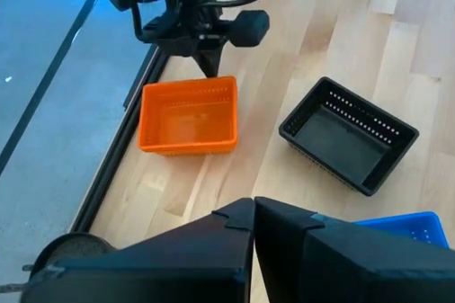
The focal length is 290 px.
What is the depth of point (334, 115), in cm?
49.9
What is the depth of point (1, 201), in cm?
165.9
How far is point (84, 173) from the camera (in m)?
1.644
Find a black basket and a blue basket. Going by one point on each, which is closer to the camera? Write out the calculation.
Black basket: pixel (344, 133), depth ≈ 48.5 cm
Blue basket: pixel (418, 226), depth ≈ 38.2 cm
Compare the depths: 38.2 < 48.5
Answer: blue basket
